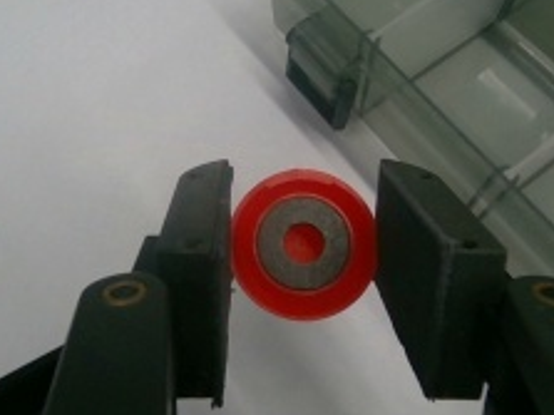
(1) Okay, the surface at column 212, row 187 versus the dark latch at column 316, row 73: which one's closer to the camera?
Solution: The surface at column 212, row 187 is the nearer one.
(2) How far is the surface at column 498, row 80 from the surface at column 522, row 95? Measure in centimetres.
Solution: Just about 0.9 cm.
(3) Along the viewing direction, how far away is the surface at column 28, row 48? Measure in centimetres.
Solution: Maybe 19.3 cm.
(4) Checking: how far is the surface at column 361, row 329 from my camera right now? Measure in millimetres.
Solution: I'd say 155 mm.
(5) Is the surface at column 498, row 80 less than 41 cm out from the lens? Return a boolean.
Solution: True
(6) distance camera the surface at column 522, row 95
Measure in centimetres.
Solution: That's 17.7 cm.
